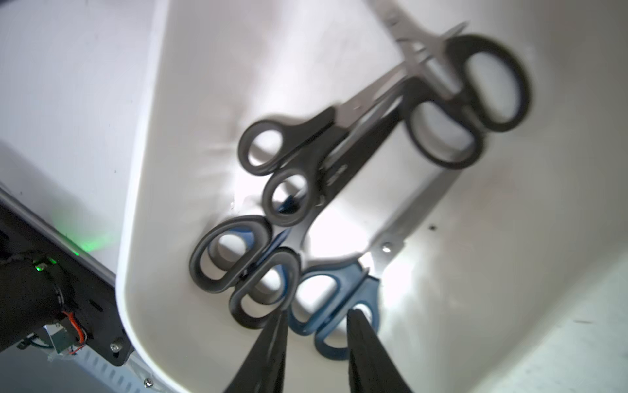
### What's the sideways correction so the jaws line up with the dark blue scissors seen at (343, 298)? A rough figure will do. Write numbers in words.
right two centimetres

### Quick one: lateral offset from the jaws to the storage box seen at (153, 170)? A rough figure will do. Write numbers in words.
left seven centimetres

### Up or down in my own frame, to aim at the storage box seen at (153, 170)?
up

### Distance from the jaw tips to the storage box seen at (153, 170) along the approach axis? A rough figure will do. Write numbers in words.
three centimetres

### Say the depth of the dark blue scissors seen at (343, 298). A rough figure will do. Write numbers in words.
fifteen centimetres

